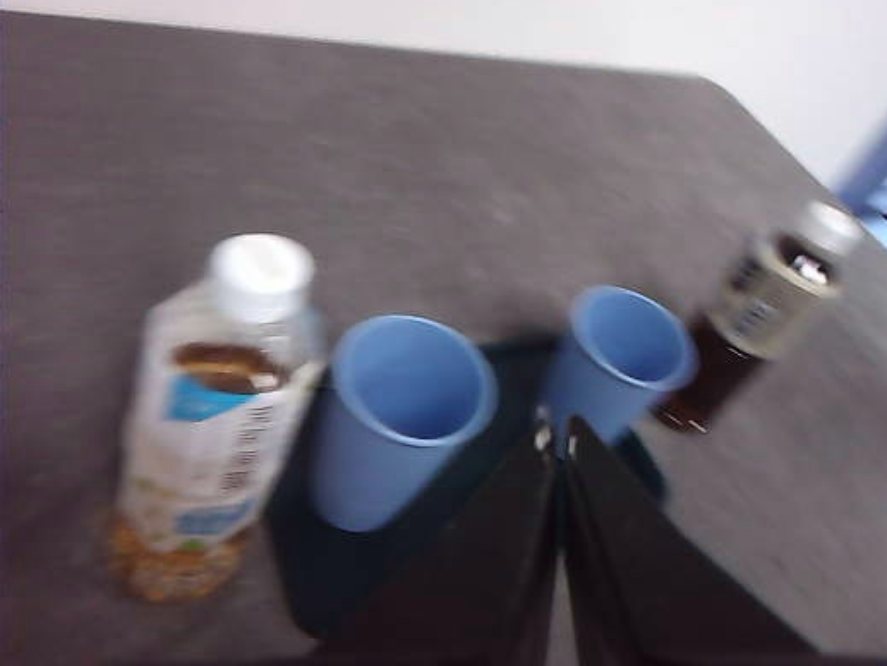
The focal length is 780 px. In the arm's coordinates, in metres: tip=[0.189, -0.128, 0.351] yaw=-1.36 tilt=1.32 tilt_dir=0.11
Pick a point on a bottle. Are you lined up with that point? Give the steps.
Bottle: pixel (232, 347)
Going straight down, the gripper lands: below the picture
Error right in the picture ≈ -0.077 m
Error up in the picture ≈ 0.131 m
Picture right, in the arm's axes = (cos(yaw), sin(yaw)) = (cos(-1.36), sin(-1.36)) = (0.209, -0.978)
Picture up, in the arm's axes = (-sin(yaw), cos(yaw)) = (0.978, 0.209)
Move = error right * picture right + error up * picture up = -0.077 * (0.209, -0.978) + 0.131 * (0.978, 0.209) = (0.112, 0.103) m
Goal = tip + move = (0.189, -0.128) + (0.112, 0.103) = (0.301, -0.025) m
Length of the move = sqrt(0.112^2 + 0.103^2) = 0.152 m
Lined up (within 0.02 m)? 0.152 >= 0.02, so no
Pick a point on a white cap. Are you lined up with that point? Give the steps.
White cap: pixel (259, 272)
Going straight down, the gripper lands: below the picture
Error right in the picture ≈ -0.076 m
Error up in the picture ≈ 0.144 m
Picture right, in the arm's axes = (cos(yaw), sin(yaw)) = (cos(-1.36), sin(-1.36)) = (0.209, -0.978)
Picture up, in the arm's axes = (-sin(yaw), cos(yaw)) = (0.978, 0.209)
Move = error right * picture right + error up * picture up = -0.076 * (0.209, -0.978) + 0.144 * (0.978, 0.209) = (0.125, 0.104) m
Goal = tip + move = (0.189, -0.128) + (0.125, 0.104) = (0.314, -0.024) m
Length of the move = sqrt(0.125^2 + 0.104^2) = 0.163 m
Lined up (within 0.02 m)? 0.163 >= 0.02, so no
